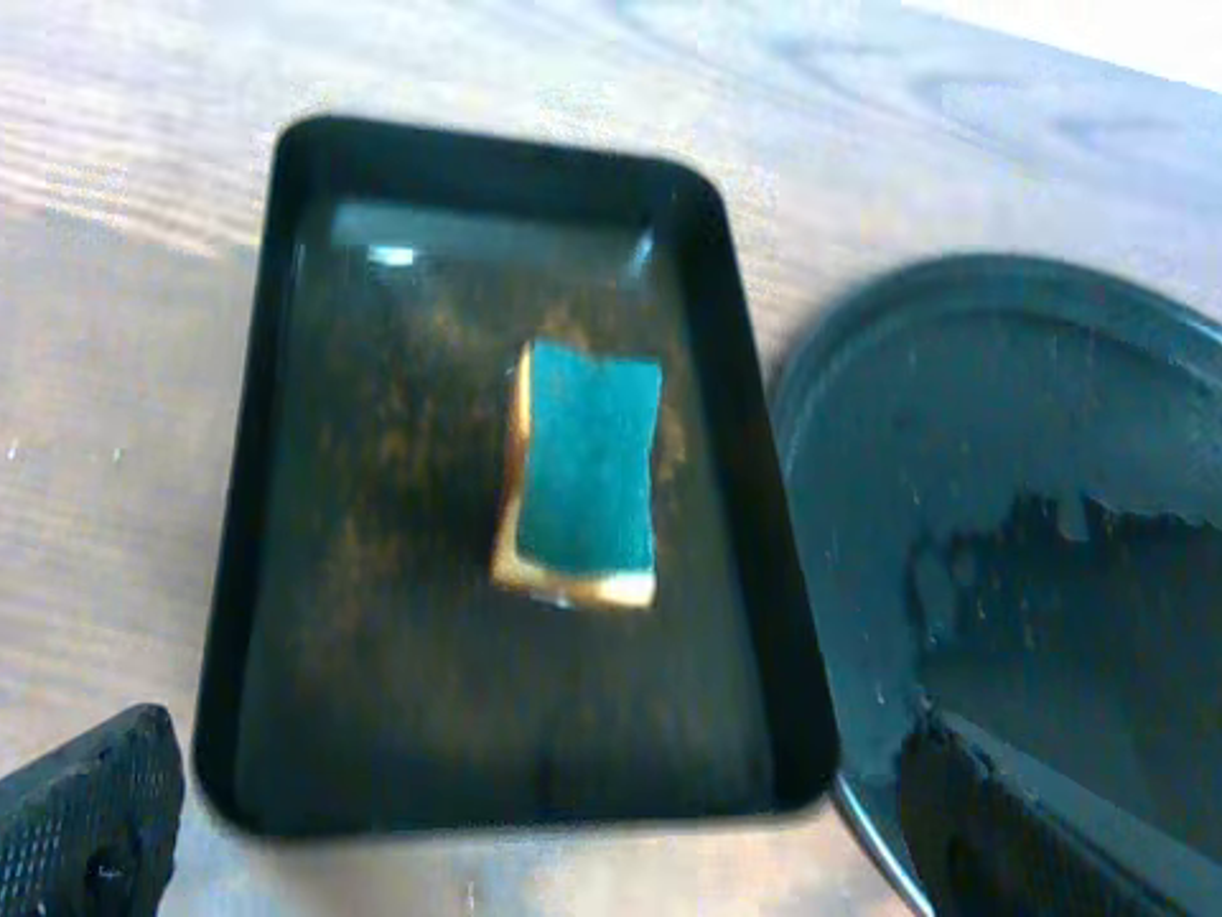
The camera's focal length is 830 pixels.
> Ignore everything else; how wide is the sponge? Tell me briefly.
Looks like 49 mm.
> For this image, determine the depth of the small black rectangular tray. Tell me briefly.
Maybe 262 mm.
